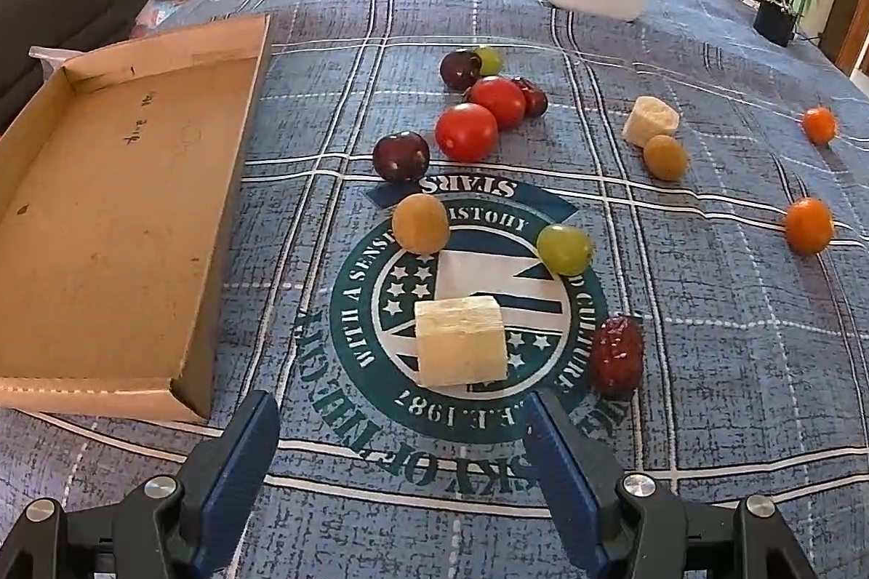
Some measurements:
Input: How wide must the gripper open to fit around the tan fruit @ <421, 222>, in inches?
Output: Approximately 1.0 inches.
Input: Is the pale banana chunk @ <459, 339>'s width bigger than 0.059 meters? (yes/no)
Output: no
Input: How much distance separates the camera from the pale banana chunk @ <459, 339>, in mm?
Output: 152 millimeters from the camera.
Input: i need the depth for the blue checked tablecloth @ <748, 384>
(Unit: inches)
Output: About 6.0 inches from the camera.
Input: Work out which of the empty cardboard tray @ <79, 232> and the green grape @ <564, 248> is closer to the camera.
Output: The green grape, by the look of it.
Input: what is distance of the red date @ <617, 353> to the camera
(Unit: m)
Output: Depth: 0.153 meters.
